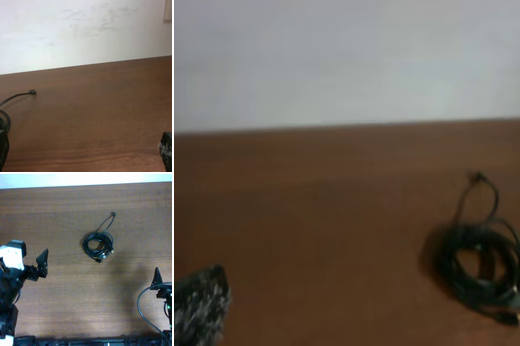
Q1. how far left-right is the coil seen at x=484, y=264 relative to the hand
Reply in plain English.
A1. Best guess: 140 millimeters right.

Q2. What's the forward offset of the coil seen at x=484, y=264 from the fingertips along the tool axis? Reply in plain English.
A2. That'd be 263 millimeters.

